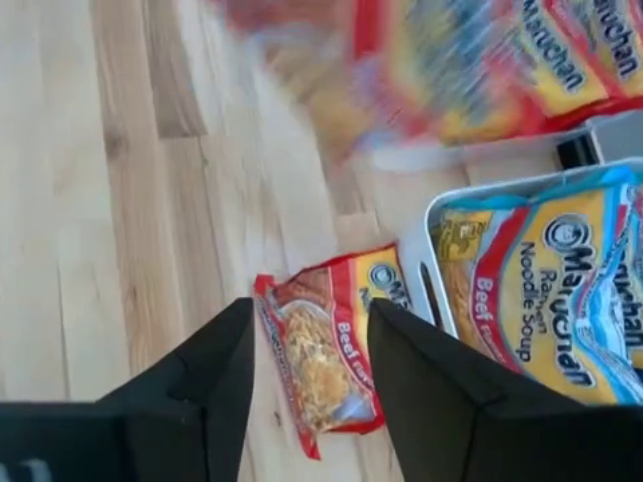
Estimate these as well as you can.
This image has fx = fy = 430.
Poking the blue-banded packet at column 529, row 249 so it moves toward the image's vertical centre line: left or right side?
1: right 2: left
1: right

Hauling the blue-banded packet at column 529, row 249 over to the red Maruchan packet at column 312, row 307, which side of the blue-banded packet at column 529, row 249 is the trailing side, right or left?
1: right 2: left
1: right

